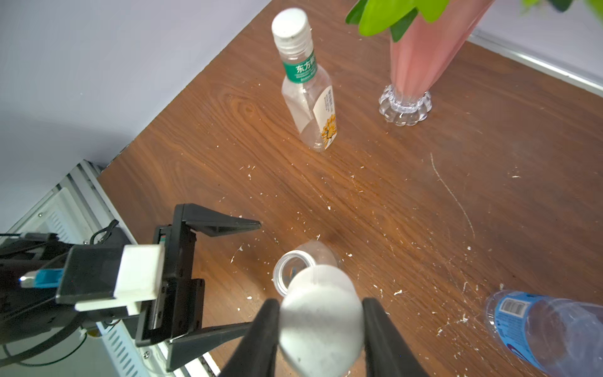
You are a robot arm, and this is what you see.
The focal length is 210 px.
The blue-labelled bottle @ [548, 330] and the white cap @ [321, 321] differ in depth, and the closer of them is the white cap.
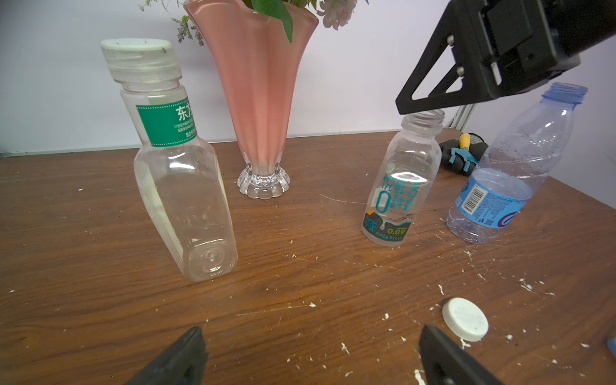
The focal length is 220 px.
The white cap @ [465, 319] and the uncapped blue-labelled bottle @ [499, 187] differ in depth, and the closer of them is the white cap.
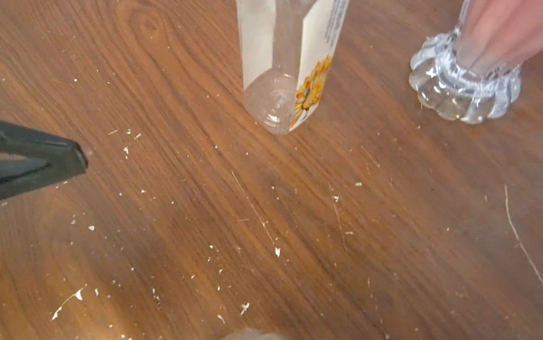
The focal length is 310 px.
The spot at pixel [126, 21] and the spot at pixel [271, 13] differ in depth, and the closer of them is the spot at pixel [271, 13].
